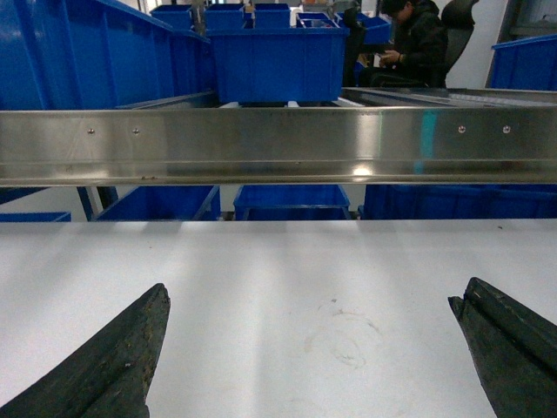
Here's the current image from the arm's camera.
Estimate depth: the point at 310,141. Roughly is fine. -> 45 cm
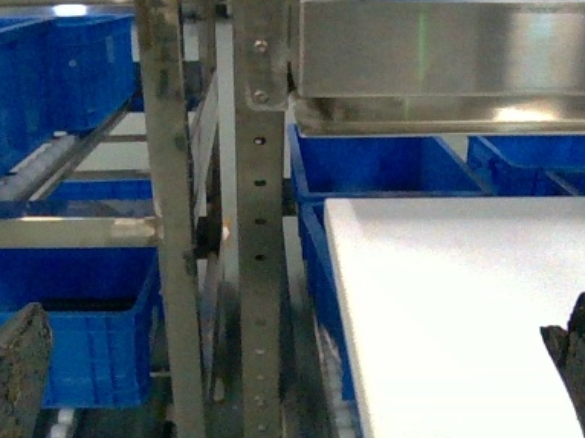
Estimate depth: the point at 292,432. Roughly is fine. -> 83 cm
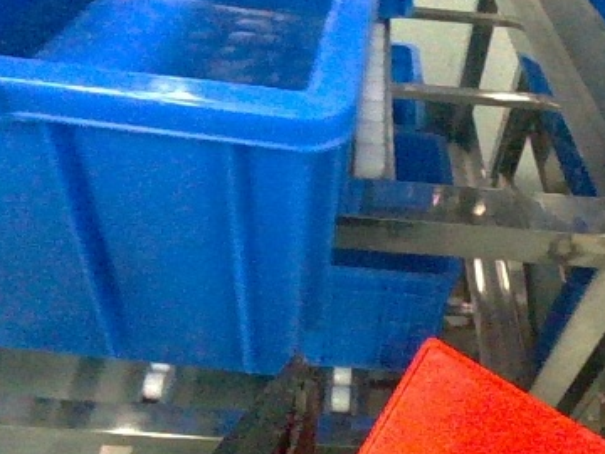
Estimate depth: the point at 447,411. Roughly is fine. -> 7 cm
